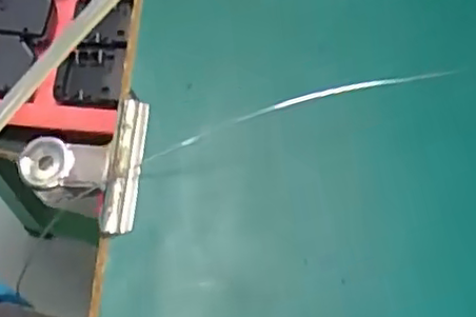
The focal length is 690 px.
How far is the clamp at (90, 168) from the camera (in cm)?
24.8
